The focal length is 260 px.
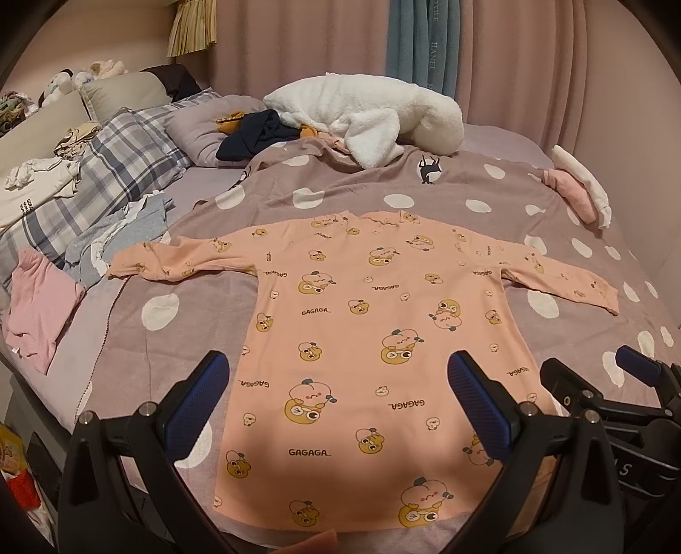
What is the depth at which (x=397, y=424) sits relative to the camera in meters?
0.20

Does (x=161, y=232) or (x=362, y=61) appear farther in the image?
(x=362, y=61)

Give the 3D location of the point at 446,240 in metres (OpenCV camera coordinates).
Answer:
(0.175, -0.065, 0.410)

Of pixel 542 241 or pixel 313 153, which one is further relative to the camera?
pixel 313 153

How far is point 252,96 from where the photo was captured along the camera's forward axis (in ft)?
3.64

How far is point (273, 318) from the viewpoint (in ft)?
0.92

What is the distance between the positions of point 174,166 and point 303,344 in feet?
2.34

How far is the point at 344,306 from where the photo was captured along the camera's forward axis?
11.91 inches

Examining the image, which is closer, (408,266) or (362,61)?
(408,266)

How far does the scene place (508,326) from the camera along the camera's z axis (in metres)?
0.28

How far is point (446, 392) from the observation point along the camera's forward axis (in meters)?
0.21

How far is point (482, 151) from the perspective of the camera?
0.71 metres

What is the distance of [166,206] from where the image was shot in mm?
478

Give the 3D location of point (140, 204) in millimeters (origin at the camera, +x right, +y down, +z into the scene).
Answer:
(-473, -176, 464)

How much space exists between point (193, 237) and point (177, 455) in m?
0.43

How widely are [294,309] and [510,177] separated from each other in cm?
65.1

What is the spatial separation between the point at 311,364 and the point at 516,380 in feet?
0.73

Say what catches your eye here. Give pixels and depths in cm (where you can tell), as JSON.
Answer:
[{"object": "pink garment", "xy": [38, 307]}, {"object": "polka-dot blanket", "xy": [179, 298], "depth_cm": 30.4}, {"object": "dark navy garment", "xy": [256, 132], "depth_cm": 61.2}]
